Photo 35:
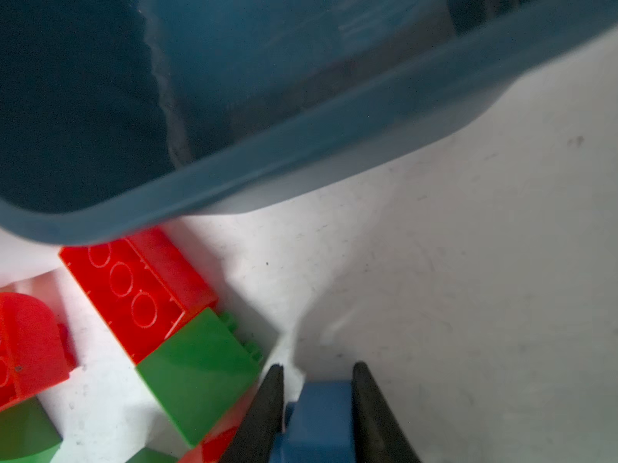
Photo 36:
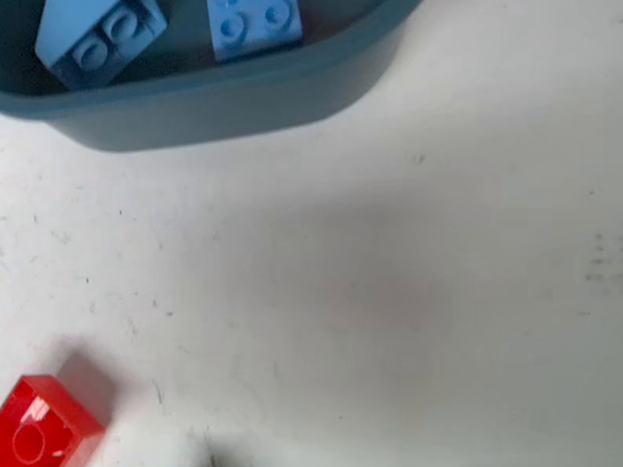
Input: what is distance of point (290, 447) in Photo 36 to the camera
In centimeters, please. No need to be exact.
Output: 18 cm from the camera.
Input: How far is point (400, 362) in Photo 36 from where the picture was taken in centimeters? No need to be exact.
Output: Looks like 19 cm.
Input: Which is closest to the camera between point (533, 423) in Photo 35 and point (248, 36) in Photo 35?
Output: Should be point (533, 423) in Photo 35.
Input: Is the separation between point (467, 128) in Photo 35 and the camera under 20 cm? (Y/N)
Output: Y
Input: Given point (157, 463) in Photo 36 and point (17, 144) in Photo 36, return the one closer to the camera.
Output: Closer: point (157, 463) in Photo 36
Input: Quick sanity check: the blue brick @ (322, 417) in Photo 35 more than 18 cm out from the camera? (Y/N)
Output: N
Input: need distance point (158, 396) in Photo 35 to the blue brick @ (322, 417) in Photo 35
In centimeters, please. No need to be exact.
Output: Approximately 6 cm.
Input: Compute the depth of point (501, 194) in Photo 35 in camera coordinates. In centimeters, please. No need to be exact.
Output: Its depth is about 8 cm.
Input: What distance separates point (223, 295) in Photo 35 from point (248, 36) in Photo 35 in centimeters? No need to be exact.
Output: ~11 cm
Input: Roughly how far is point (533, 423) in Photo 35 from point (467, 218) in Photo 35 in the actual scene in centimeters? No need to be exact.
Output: About 6 cm apart.
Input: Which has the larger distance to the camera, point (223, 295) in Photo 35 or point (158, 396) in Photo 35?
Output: Point (223, 295) in Photo 35 sits farther back.
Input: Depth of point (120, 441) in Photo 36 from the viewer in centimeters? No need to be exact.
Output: I'd estimate 18 cm.
